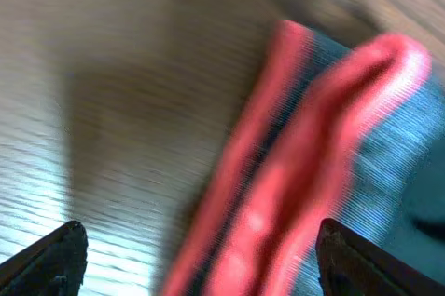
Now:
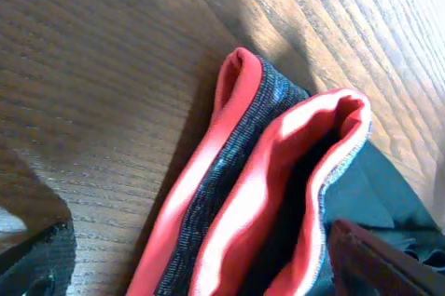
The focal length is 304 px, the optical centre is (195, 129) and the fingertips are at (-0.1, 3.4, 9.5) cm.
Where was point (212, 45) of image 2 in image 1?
[263, 24]
